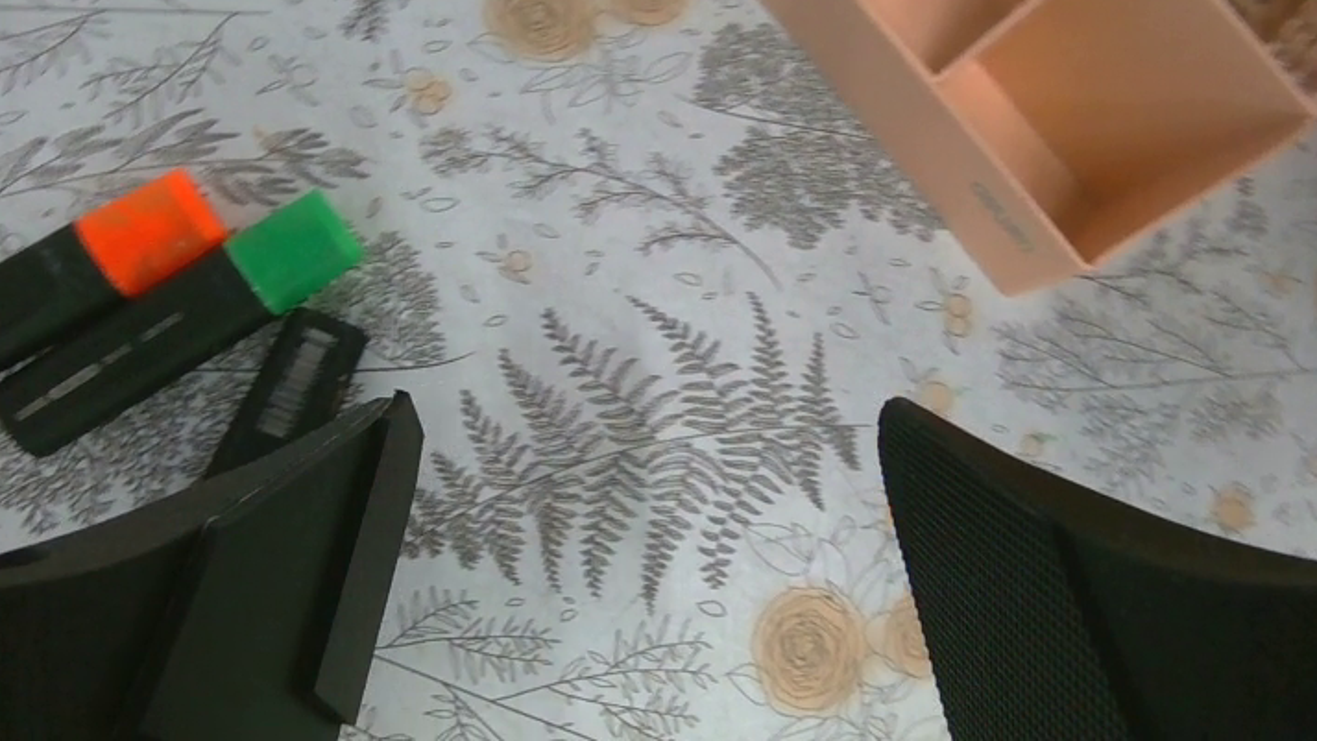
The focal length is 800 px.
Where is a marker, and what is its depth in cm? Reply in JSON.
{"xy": [252, 279], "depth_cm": 23.1}
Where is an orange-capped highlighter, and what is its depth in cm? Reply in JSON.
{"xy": [100, 261], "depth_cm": 22.3}
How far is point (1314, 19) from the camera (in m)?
0.32
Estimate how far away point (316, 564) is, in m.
0.10
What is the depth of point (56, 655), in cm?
6.0
